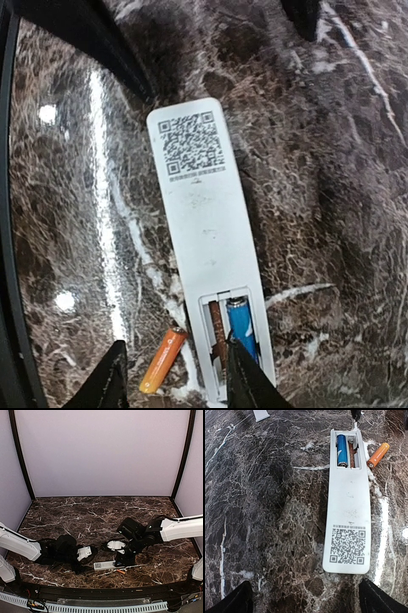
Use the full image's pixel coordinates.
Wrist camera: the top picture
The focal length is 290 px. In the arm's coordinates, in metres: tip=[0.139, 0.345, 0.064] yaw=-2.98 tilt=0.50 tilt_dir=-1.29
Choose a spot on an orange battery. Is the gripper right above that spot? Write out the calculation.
Orange battery: at (164, 359)
Where the gripper would land: (183, 308)
Gap right in the picture ~ -0.010 m
Gap up in the picture ~ -0.029 m
Picture right, in the arm's axes = (cos(yaw), sin(yaw)) = (cos(-2.98), sin(-2.98)) = (-0.987, -0.161)
Picture up, in the arm's axes = (-sin(yaw), cos(yaw)) = (0.161, -0.987)
Move = gap right * picture right + gap up * picture up = -0.010 * (-0.987, -0.161) + (-0.029) * (0.161, -0.987) = (0.005, 0.030) m
Goal = tip + move = (0.139, 0.345) + (0.005, 0.030) = (0.144, 0.375) m
Distance to move = sqrt(0.005**2 + 0.030**2) = 0.030 m
Lined up (within 0.02 m)? 0.030 >= 0.02, so no
